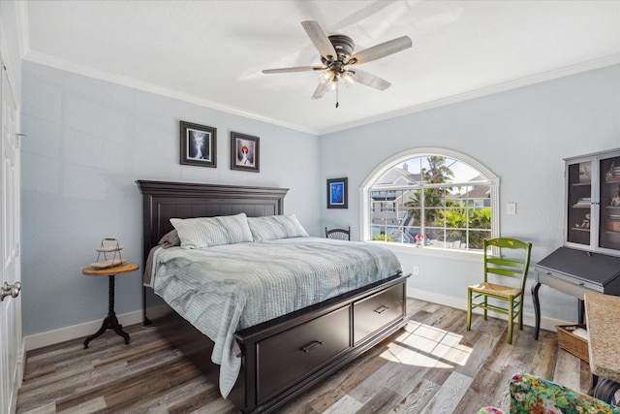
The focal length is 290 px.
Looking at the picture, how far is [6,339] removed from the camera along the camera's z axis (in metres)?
1.47

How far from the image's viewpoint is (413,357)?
250 centimetres

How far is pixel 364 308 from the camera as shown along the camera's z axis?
2.52 m

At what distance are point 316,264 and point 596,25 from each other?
2.78 metres

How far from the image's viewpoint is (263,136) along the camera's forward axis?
4465 mm

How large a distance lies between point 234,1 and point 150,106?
1923 millimetres

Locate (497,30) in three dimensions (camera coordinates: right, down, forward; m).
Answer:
(1.45, -1.36, 2.24)

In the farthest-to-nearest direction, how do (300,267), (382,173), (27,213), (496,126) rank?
(382,173) > (496,126) > (27,213) > (300,267)

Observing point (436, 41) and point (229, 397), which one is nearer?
point (229, 397)

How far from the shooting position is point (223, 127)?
3967 mm

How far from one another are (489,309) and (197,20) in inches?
147

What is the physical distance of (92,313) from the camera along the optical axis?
2.95 metres

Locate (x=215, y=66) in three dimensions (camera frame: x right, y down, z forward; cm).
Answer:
(-92, -137, 283)

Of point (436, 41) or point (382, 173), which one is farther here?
point (382, 173)

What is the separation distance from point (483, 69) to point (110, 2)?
10.6ft

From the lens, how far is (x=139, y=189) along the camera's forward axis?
3197mm

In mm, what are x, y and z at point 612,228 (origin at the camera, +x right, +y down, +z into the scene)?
(2431, 171, 2320)

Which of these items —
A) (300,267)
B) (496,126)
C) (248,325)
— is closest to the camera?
(248,325)

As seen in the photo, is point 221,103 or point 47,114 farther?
point 221,103

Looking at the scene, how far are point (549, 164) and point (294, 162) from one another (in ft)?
11.0

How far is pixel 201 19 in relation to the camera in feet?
6.98

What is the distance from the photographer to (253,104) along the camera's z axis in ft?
12.7

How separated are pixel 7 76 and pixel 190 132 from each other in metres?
2.10
